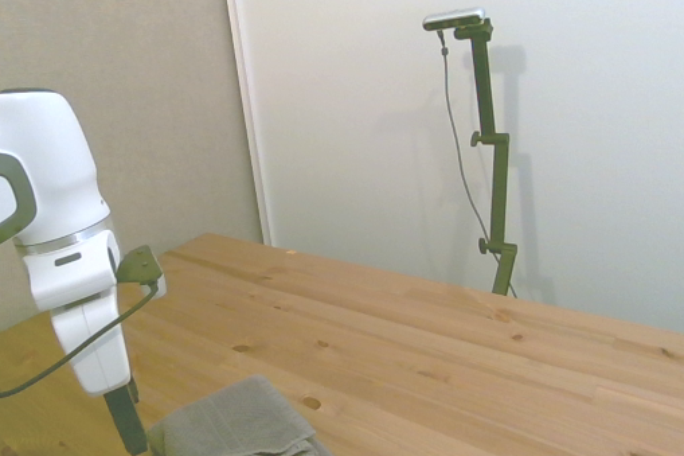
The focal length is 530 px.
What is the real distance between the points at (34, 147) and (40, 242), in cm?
8.3
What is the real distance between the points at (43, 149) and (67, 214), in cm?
5.9
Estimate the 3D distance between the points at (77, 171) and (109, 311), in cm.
12.5
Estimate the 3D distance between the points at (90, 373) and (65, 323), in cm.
4.5
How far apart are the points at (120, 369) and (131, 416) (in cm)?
8.5
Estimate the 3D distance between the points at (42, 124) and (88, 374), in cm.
20.8
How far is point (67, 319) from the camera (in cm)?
42.3
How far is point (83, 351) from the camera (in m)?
0.423
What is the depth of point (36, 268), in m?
0.448
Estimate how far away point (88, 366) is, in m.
0.424
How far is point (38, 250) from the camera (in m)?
0.458
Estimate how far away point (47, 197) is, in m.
0.450
